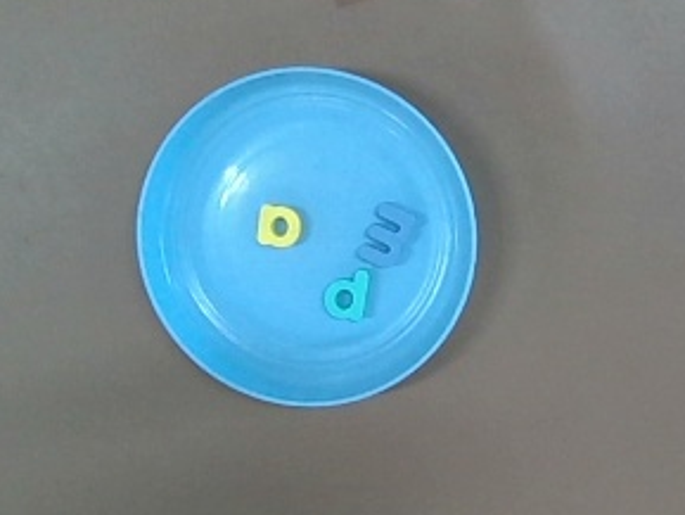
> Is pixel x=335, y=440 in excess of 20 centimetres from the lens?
Yes
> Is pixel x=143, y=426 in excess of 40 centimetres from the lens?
Yes
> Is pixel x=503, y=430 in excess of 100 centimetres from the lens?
No
